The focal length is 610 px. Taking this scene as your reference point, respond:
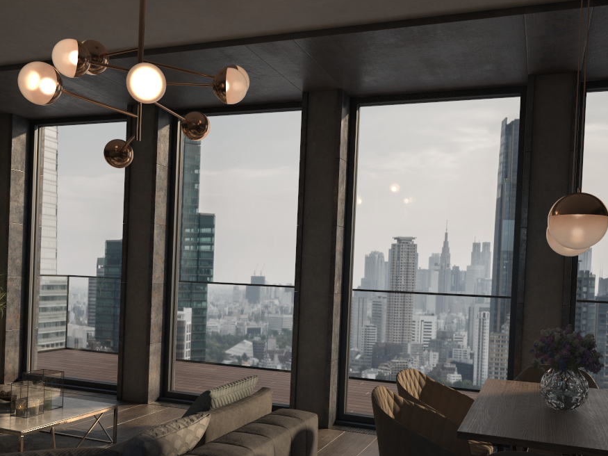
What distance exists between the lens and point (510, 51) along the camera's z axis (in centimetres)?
452

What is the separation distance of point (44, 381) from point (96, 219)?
2.84m

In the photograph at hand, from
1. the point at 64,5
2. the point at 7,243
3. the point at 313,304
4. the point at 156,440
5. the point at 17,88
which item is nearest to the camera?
the point at 156,440

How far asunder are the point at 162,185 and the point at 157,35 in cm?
196

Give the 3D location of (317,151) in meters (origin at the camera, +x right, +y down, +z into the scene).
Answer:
(0.12, -0.68, 5.61)

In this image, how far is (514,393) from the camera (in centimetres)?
321

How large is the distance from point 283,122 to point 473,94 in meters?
1.78

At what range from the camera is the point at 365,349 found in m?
5.56

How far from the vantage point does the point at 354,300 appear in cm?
564

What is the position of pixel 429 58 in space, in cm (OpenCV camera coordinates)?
(93, -125, 473)

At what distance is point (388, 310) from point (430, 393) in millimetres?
1949

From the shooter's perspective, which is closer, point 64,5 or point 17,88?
point 64,5

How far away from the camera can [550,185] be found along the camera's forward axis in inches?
192

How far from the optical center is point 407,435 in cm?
255

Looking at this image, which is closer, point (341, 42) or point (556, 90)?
point (341, 42)

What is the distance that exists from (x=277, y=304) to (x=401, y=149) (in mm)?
1860

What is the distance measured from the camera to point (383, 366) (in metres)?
5.48

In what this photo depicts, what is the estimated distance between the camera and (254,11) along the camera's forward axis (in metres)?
4.14

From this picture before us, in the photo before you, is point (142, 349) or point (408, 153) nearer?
point (408, 153)

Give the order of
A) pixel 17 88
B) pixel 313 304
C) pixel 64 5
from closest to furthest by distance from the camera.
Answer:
pixel 64 5, pixel 313 304, pixel 17 88

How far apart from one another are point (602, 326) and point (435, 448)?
3017mm

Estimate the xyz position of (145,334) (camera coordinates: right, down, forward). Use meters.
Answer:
(-1.60, 1.07, 6.11)

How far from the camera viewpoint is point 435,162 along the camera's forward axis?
18.0 ft
